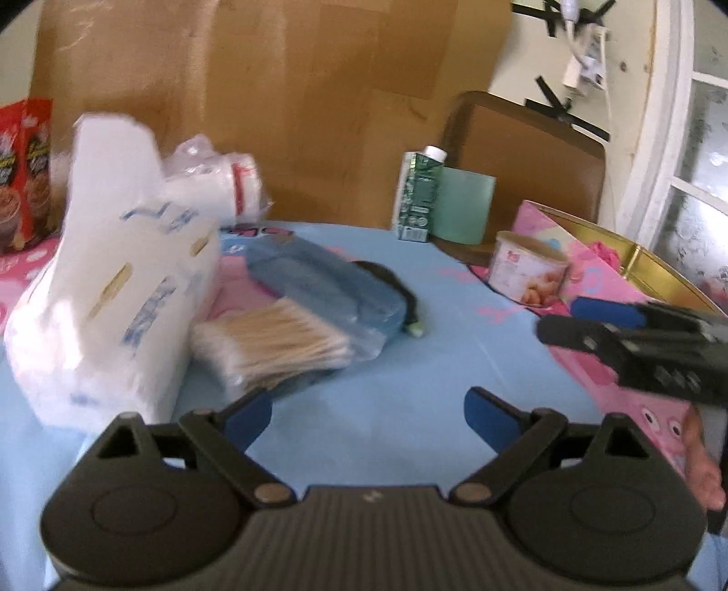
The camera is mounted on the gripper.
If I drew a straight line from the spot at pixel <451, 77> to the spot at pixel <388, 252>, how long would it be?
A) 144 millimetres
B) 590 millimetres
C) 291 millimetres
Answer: C
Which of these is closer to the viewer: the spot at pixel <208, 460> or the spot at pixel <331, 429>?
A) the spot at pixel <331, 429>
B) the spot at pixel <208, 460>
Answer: B
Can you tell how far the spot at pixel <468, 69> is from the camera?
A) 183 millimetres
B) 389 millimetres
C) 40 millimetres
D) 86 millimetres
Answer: B
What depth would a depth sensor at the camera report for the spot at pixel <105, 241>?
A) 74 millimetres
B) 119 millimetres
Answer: B
